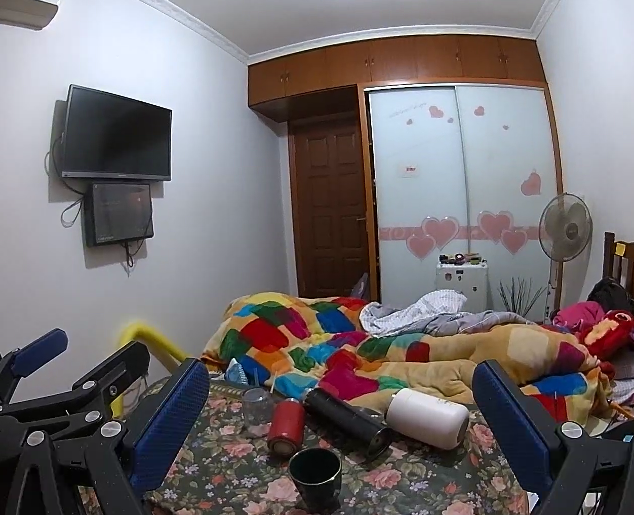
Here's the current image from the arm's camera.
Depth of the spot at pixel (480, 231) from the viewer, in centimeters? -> Roughly 205.0 centimeters from the viewpoint.
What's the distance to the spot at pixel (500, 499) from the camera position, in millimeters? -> It's 286 millimeters away.
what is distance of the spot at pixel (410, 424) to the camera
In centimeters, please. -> Somewhere near 44.2 centimeters.
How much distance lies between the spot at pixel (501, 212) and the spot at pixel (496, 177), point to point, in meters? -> Best guess: 0.256 meters.
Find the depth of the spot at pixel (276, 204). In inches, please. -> About 120.3 inches from the camera.
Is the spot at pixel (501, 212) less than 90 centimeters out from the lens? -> no
